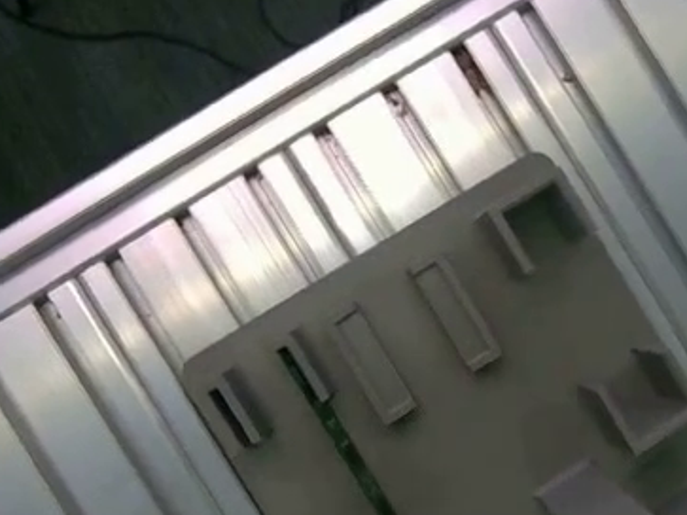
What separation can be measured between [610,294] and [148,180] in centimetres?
23.4

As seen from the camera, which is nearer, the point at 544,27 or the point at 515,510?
the point at 515,510

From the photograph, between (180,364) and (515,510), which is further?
(180,364)

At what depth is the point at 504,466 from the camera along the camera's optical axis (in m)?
0.353

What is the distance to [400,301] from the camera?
14.15 inches

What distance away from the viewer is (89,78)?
124.6 cm

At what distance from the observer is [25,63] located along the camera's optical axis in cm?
125.6

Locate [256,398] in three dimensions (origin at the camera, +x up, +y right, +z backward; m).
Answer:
(-0.067, -0.041, -0.362)

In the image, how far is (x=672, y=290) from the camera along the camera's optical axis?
36.0 cm

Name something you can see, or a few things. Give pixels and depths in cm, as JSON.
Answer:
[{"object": "grey slotted tray", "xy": [568, 358], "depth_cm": 35.4}]

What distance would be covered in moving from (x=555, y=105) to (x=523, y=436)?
16.5cm

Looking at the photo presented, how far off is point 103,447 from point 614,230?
0.897 feet

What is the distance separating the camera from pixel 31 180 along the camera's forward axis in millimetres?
1242

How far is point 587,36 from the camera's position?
36.9cm

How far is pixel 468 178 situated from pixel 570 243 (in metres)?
0.059

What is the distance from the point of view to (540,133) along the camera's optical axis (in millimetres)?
368

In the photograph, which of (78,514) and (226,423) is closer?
(226,423)

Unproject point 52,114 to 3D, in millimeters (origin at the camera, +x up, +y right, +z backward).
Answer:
(226, -459, -1247)
